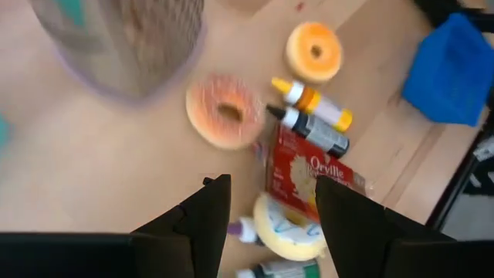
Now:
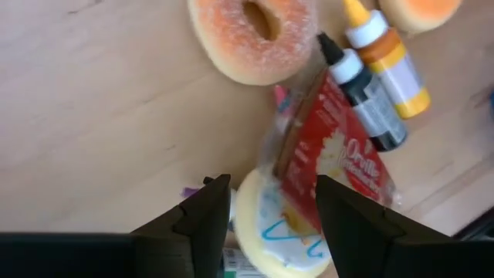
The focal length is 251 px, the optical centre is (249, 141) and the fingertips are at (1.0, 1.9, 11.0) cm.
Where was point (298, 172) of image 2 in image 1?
[280, 185]
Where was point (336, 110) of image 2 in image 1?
[292, 144]
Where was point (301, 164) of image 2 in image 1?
[279, 180]
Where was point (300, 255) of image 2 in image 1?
[303, 236]
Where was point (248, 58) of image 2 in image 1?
[231, 134]
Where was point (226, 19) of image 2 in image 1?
[213, 119]
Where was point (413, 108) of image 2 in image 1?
[344, 124]
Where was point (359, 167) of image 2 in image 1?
[325, 173]
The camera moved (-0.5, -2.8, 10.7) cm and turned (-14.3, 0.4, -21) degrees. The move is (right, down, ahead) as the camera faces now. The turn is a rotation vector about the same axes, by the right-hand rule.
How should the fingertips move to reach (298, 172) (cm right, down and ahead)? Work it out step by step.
Same point in image 1: (280, 185)
Lens distortion: small
Without the rotation = (280, 185) rotated by (14.3, -0.4, 21) degrees = (272, 131)
Shift in y = 131 - 172 = -41 px
Pixels from centre = 131 - 141 = -10 px
Depth = (focal length * move down - pixels from centre * move ahead) / shift = (251 * (-2.8) - (-10) * 10.7) / (-41) = (-702.8 - (-107)) / (-41) = -595.8 / (-41) = 14.5 cm
Right of the camera = (x - centre x) * depth / focal length = (298 - 249) * 14.5 / 251 = 2.8 cm
Down from the camera = (y - centre y) * depth / focal length = (172 - 141) * 14.5 / 251 = 1.8 cm
Offset = (right, down, depth) - fingertips = (2.8, 1.8, 14.5) - (1.0, 1.9, 11.0) = (1.8, -0.1, 3.5) cm
If I closed now, would that point be between the fingertips? no
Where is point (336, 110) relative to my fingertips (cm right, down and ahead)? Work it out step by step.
Same point in image 1: (292, 144)
Lens distortion: small
Without the rotation = (292, 144) rotated by (14.3, -0.4, 21) degrees = (299, 97)
Shift in x = 299 - 336 = -37 px
Pixels from centre = 299 - 249 = 50 px
Depth = (focal length * move right - pixels from centre * move ahead) / shift = (251 * (-0.5) - 50 * 10.7) / (-37) = (-125.5 - 535) / (-37) = -660.5 / (-37) = 17.9 cm
Right of the camera = (x - centre x) * depth / focal length = (336 - 249) * 17.9 / 251 = 6.2 cm
Down from the camera = (y - centre y) * depth / focal length = (110 - 141) * 17.9 / 251 = -2.2 cm
Offset = (right, down, depth) - fingertips = (6.2, -2.2, 17.9) - (1.0, 1.9, 11.0) = (5.2, -4.1, 6.9) cm
If I closed now, would that point be between the fingertips? no
